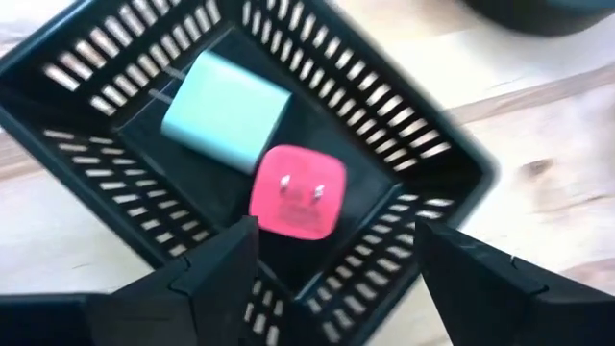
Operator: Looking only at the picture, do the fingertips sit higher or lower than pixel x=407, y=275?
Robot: Higher.
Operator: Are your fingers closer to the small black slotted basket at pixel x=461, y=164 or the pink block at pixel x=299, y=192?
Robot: The pink block.
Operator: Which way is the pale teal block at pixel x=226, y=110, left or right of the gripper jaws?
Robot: Left.
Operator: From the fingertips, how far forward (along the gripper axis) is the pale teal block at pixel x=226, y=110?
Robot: 4.8 centimetres.
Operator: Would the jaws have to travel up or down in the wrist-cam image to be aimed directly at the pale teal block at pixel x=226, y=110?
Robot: Up.
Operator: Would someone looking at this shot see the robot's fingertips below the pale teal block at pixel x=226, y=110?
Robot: Yes.
